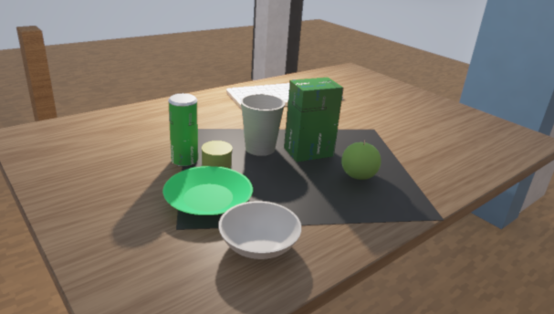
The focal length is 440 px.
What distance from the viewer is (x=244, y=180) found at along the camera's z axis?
79.8 cm

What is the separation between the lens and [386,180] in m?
0.871

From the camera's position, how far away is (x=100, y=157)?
0.877 meters

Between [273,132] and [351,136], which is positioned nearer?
[273,132]

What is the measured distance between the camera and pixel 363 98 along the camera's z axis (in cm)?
127.1

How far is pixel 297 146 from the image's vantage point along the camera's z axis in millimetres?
895

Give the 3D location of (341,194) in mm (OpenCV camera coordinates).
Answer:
(119, 70, 814)

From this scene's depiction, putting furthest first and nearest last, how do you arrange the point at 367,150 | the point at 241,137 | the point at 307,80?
the point at 241,137, the point at 307,80, the point at 367,150

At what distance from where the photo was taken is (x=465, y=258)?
2.072m

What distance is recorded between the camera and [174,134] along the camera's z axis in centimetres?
82.9

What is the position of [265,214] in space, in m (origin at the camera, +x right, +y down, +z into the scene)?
(-0.019, 0.093, 0.714)

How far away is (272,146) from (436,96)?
659mm

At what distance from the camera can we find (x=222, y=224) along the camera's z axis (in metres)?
0.664

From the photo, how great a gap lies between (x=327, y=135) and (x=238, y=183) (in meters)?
0.225

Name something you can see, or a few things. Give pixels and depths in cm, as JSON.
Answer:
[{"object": "plate", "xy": [207, 190], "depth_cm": 79.1}, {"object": "can", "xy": [183, 130], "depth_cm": 82.2}, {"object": "box", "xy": [312, 118], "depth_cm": 87.3}, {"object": "cylinder", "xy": [216, 154], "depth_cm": 83.7}]

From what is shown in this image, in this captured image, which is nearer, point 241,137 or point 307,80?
point 307,80

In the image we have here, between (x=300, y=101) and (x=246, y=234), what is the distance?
0.292 m

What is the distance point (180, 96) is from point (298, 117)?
0.756 feet
